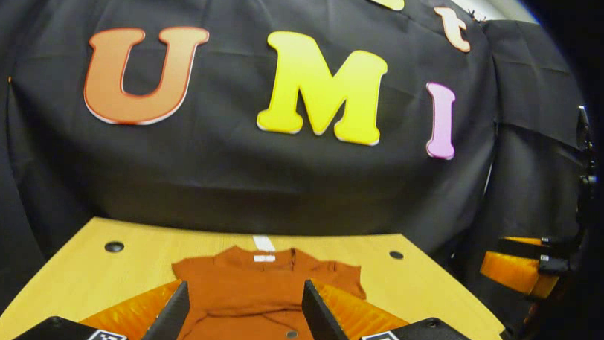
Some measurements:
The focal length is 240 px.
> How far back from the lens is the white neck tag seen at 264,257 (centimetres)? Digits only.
58.1
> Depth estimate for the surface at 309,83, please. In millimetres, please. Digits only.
576
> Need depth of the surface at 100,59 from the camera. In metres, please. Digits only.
0.379
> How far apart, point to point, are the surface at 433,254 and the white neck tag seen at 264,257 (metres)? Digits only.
0.861
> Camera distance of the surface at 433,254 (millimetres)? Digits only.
962
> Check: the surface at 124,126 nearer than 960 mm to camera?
Yes.
